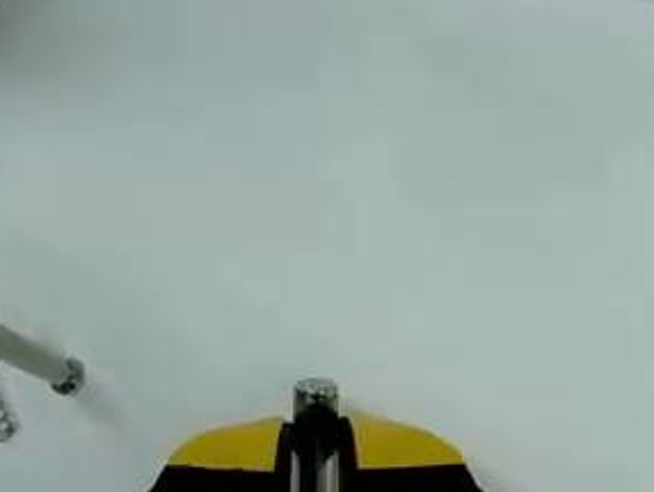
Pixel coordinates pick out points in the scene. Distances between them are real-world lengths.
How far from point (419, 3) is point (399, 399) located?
8.56 inches

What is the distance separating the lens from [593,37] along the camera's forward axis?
21.6 centimetres

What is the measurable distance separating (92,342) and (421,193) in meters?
0.148

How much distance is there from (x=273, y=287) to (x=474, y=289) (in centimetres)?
7.3

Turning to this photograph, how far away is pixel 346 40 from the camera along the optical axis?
9.70 inches

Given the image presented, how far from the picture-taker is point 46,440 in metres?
0.162

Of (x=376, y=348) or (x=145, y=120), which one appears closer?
(x=376, y=348)

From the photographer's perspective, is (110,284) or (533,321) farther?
(110,284)

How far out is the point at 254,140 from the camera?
22.0 cm

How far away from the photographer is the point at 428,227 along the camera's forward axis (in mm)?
180

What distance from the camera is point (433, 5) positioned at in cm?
25.0

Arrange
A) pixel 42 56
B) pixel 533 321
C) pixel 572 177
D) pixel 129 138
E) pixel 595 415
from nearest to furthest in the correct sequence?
1. pixel 595 415
2. pixel 533 321
3. pixel 572 177
4. pixel 129 138
5. pixel 42 56

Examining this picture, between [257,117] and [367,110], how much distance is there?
54 mm

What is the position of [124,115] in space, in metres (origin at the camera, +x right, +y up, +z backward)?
(-0.115, 0.073, -0.252)

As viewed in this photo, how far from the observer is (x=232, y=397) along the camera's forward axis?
0.530ft

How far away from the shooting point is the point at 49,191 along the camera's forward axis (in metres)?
0.233

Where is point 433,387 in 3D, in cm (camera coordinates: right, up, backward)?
(3.5, -4.7, -15.1)

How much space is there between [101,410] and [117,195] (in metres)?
0.105

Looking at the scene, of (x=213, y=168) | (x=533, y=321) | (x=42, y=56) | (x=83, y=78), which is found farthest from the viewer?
(x=42, y=56)

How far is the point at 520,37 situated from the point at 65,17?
369mm

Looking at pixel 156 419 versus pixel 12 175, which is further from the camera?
pixel 12 175

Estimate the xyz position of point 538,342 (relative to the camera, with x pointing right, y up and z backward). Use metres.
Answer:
(0.072, -0.033, -0.151)

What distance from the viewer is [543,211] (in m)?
0.174
